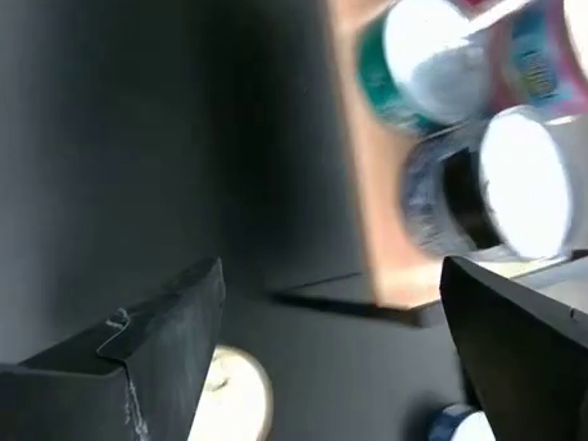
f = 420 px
(1) Where does the can at pixel 425,82 sit, left or right, with respect to the gripper?
Solution: right
(2) Before grasping, in my camera's picture, do I need to go up or down to point straight at the can at pixel 425,82?
Solution: up
(3) How far ahead of the fingertips is the can at pixel 425,82, measured along the gripper's pointing direction? (in millimetres)
Solution: 157 mm
